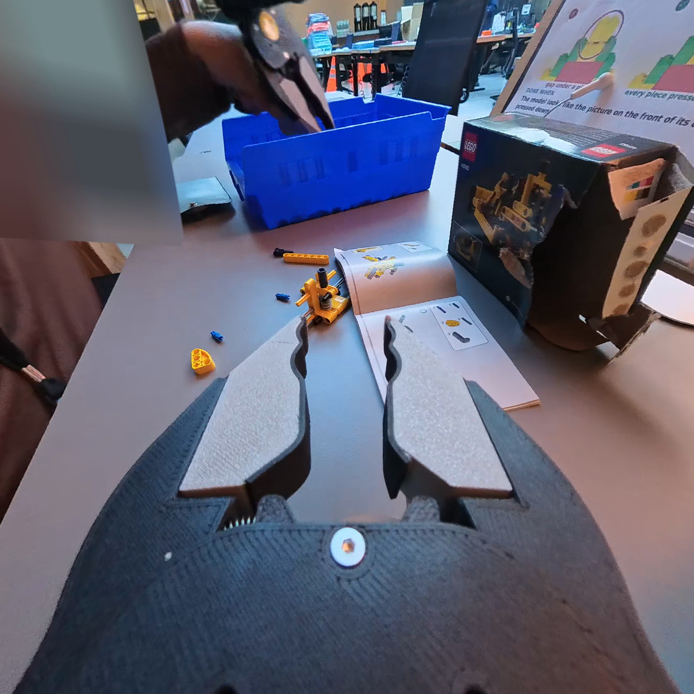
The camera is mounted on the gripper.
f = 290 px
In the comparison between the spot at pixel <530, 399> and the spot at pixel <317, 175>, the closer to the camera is the spot at pixel <530, 399>.
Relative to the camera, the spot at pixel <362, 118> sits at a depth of 53 cm.
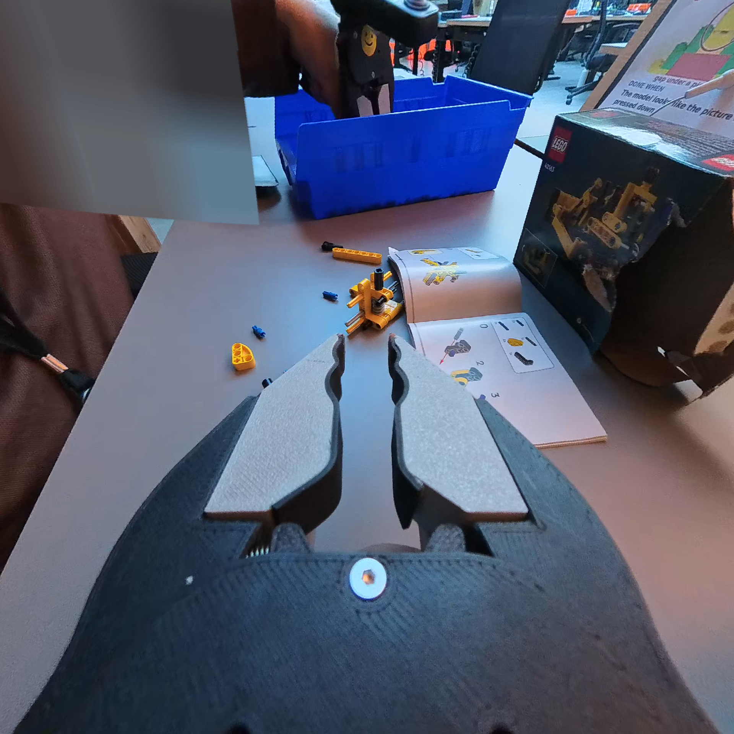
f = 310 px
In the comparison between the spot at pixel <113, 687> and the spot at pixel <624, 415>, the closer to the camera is the spot at pixel <113, 687>.
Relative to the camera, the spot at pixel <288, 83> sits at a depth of 40 cm.
